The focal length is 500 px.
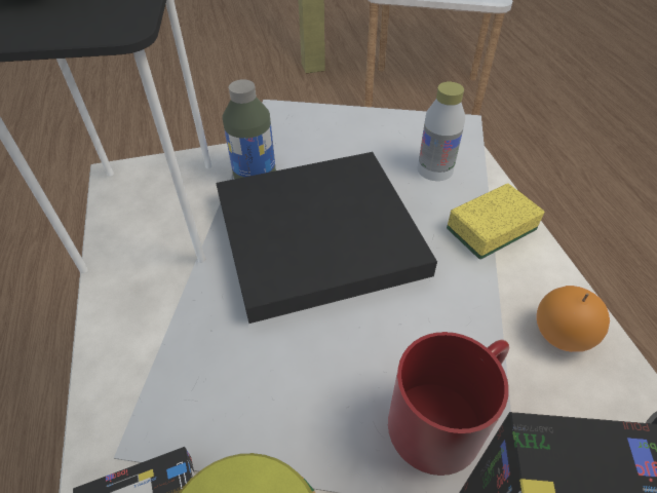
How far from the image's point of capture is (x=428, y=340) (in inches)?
15.82

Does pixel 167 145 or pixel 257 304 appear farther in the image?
pixel 257 304

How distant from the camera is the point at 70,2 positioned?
1.342 ft

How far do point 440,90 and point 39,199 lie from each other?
44.0 cm

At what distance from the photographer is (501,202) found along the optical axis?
0.58 m

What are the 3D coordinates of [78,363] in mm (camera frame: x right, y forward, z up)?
(-243, 488, -113)

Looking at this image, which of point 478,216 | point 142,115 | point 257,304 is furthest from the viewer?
point 142,115

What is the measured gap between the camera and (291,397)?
0.46 metres

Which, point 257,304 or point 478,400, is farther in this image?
point 257,304

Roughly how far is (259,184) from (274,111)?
0.20 meters

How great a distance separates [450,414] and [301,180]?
12.71 inches

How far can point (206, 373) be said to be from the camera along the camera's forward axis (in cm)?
47.7

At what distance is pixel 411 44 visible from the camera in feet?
7.44

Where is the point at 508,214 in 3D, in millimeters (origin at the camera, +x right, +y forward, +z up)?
(206, 572, 37)

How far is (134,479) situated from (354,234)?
31.4cm

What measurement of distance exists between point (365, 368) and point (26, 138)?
5.987ft

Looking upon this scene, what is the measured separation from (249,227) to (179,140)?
4.472 feet

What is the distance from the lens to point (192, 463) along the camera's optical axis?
0.42 meters

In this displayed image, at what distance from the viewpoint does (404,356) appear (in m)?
0.39

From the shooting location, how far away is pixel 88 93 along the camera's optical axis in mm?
2012

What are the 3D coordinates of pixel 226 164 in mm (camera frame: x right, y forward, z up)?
(-140, 688, 112)

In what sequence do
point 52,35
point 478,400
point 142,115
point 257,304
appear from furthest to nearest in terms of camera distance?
point 142,115 → point 257,304 → point 478,400 → point 52,35

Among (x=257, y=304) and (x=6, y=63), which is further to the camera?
(x=6, y=63)
